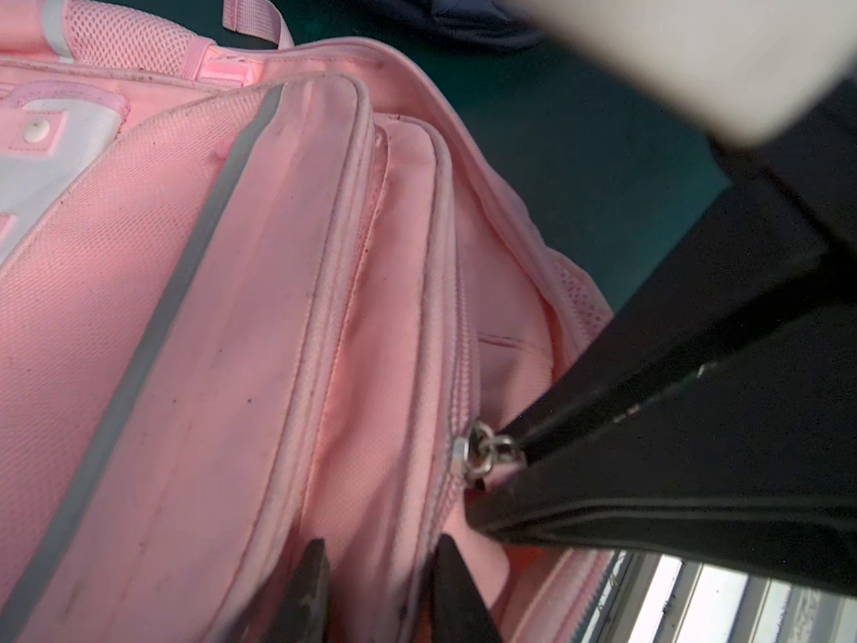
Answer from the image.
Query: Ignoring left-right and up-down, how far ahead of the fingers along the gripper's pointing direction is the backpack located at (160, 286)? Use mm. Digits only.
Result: 61
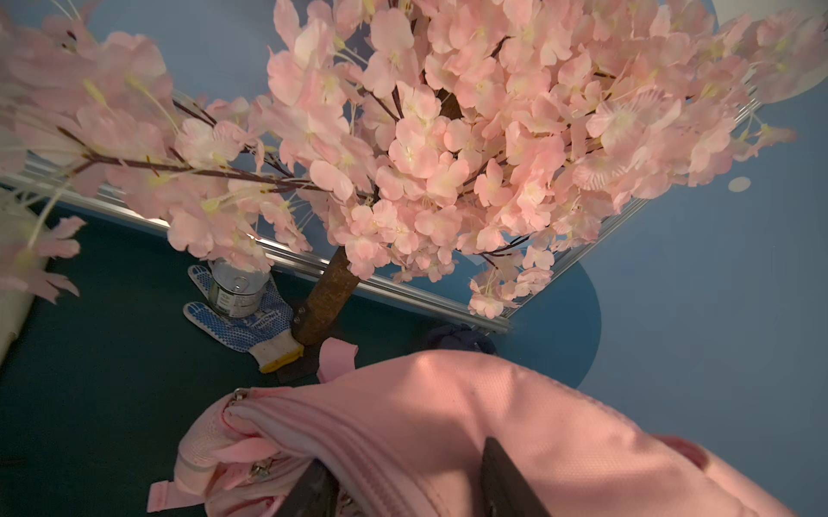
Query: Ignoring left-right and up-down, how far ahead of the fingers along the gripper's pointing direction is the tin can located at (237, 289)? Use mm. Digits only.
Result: 288
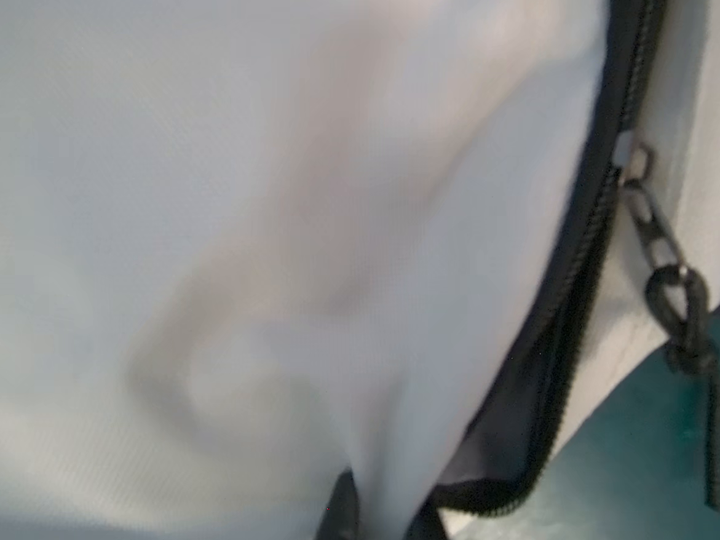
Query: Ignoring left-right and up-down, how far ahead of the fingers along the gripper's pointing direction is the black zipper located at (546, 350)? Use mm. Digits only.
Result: 12
